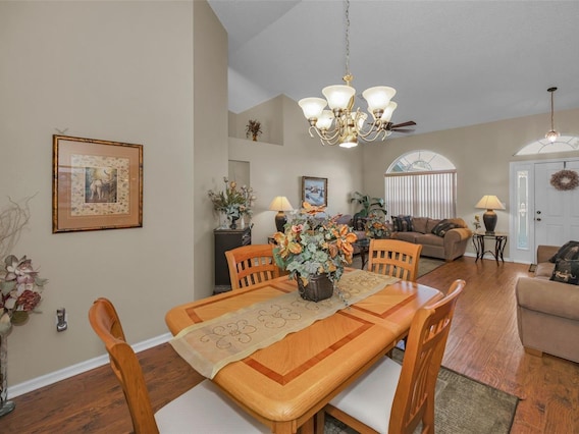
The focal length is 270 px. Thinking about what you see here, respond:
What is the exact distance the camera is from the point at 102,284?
7.51 ft

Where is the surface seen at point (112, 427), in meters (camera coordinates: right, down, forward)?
(-1.04, 1.25, 1.68)

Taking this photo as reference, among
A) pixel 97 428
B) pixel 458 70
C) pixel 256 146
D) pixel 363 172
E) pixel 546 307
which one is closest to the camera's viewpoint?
pixel 97 428

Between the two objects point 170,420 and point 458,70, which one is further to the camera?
point 458,70

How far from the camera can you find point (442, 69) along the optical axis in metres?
4.08

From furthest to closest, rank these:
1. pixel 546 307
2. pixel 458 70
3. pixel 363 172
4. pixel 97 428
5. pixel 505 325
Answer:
pixel 363 172, pixel 458 70, pixel 505 325, pixel 546 307, pixel 97 428

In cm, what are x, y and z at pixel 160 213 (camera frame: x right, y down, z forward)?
(-118, -3, 258)

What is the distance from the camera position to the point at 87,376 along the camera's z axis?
85.4 inches

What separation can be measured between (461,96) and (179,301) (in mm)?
5556

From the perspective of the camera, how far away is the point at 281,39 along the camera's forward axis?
4040mm

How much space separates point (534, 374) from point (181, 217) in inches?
127

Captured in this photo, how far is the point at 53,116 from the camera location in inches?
80.4

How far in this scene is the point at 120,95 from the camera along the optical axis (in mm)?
2317

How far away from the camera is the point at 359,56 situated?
4037mm

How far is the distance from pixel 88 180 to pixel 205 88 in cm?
150

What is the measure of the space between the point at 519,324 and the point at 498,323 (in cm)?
64

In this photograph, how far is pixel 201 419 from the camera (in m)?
1.08

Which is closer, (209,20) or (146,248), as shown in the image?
(146,248)

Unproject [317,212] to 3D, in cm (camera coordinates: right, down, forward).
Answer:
(16, -3, 150)

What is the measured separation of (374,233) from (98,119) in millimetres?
4649

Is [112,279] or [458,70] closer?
[112,279]

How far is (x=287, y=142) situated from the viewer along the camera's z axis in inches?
242

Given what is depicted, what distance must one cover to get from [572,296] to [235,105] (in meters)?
6.18
